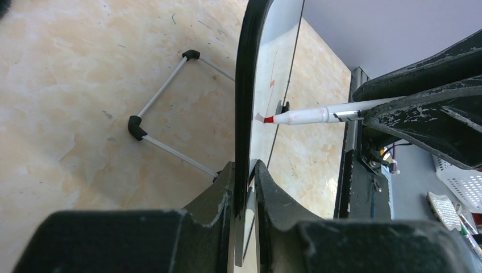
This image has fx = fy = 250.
Checking alignment with the marker at pixel (339, 113): does the arm go left or right? -> Right
What's the approach distance from the fingertips to the marker at pixel (339, 113)? -> 1.2 centimetres
